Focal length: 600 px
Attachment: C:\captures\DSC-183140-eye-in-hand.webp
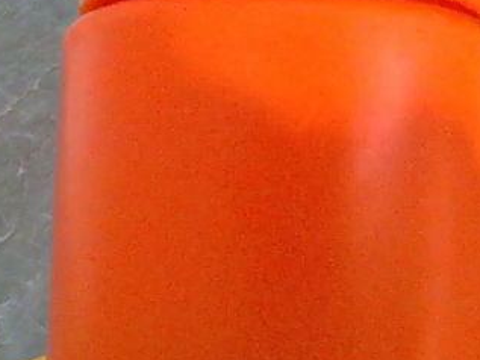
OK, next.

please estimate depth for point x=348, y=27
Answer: 5 cm
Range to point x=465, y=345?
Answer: 6 cm
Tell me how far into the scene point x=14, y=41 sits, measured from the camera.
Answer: 41 cm
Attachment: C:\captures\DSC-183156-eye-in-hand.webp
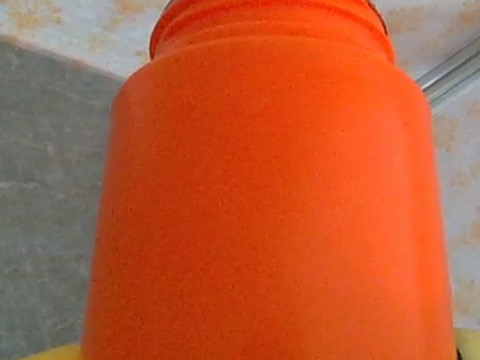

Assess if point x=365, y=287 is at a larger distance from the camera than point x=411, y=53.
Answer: No
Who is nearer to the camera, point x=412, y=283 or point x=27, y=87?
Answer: Point x=412, y=283
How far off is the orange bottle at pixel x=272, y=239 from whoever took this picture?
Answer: 7 cm
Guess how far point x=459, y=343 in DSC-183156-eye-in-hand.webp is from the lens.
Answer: 8 cm
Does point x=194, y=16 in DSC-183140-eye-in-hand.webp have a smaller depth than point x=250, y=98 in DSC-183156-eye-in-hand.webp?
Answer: Yes
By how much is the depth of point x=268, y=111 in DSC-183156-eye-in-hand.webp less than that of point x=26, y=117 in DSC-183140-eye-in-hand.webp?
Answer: 30 cm
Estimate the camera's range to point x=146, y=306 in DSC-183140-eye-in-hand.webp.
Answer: 5 cm
